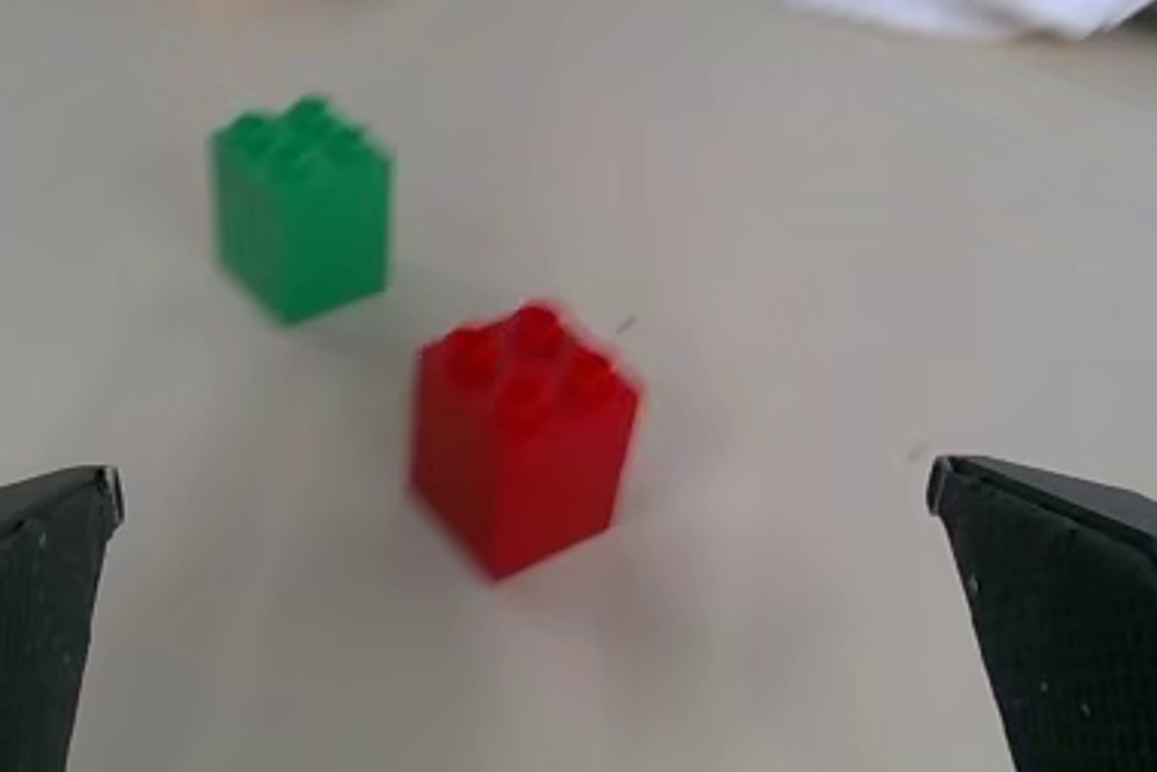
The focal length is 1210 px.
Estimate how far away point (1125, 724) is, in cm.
7.5
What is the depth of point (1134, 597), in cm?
7.4
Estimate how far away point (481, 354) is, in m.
0.223
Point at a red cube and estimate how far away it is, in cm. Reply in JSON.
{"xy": [526, 439], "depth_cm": 21.0}
